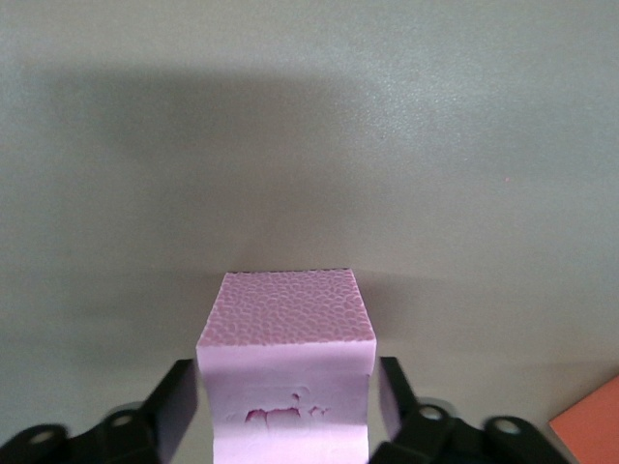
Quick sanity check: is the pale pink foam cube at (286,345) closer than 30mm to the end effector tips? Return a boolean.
false

